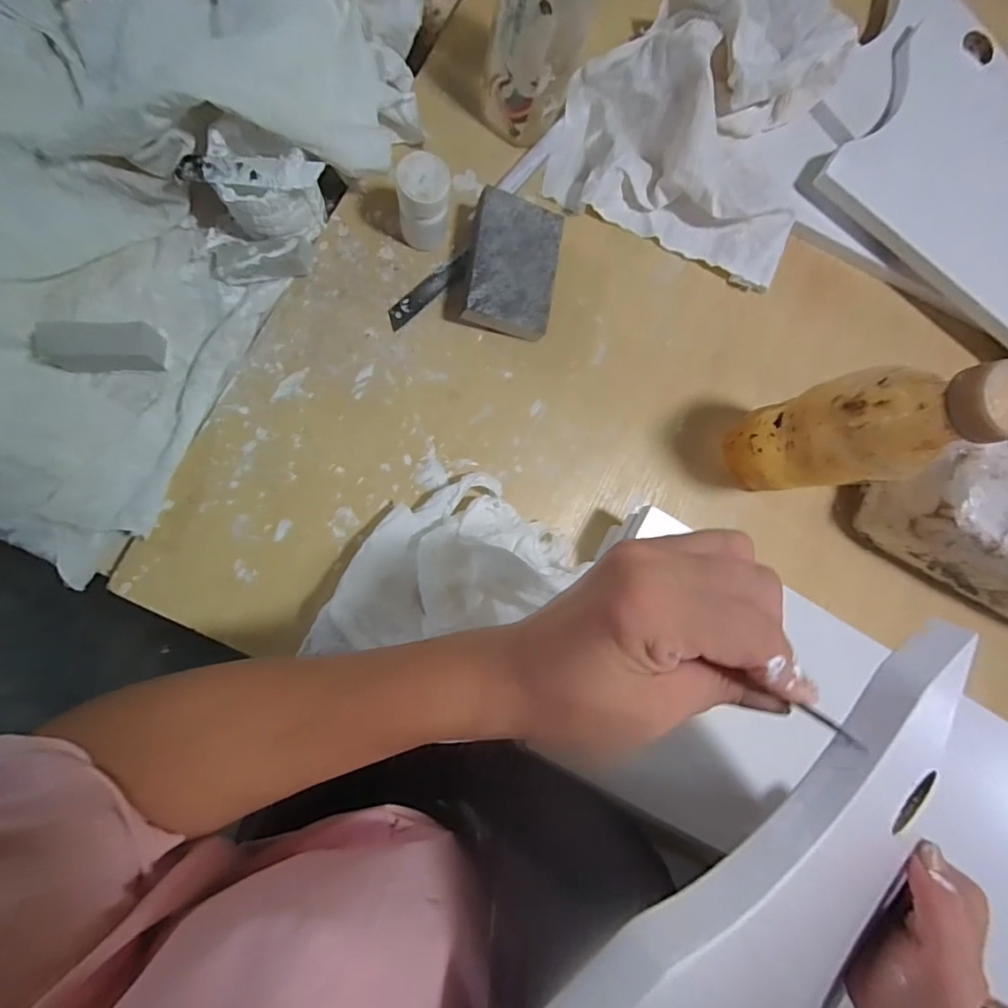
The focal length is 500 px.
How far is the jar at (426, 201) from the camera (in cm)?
37.6
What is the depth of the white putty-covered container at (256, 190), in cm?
36.4
